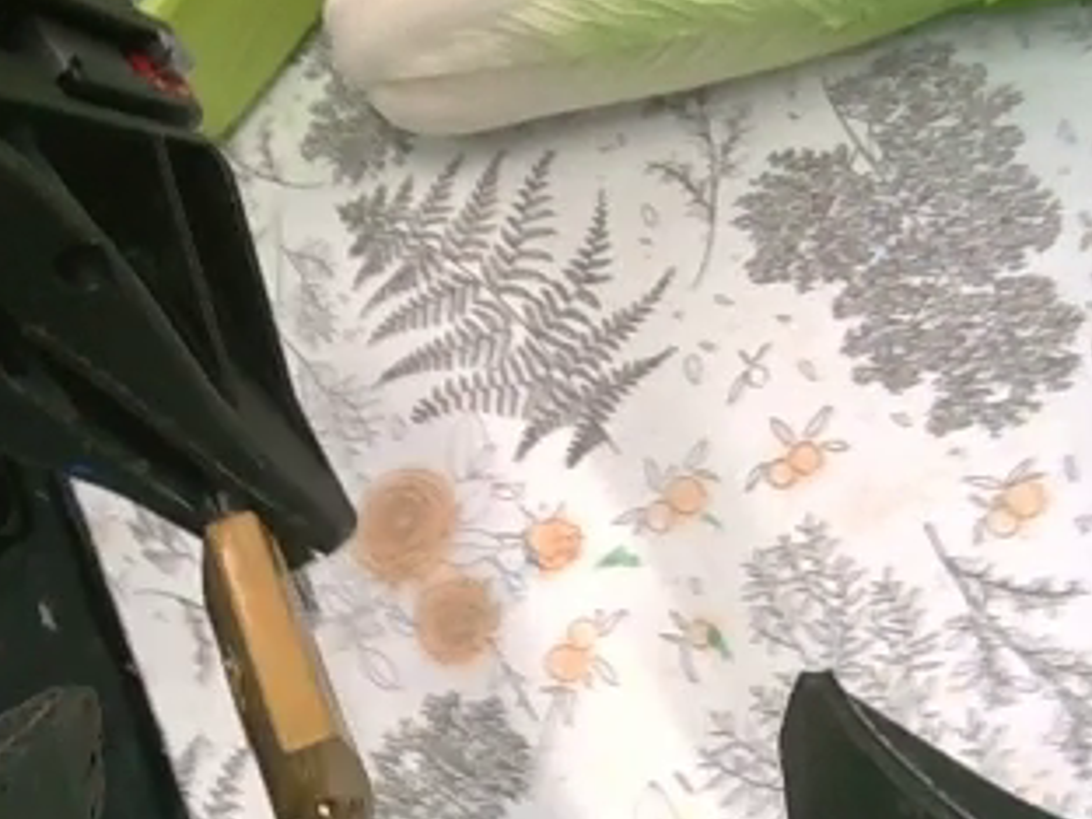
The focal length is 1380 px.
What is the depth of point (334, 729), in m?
0.214
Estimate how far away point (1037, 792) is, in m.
0.336
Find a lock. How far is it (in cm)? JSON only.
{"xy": [267, 666], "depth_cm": 21.9}
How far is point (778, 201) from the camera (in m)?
0.424
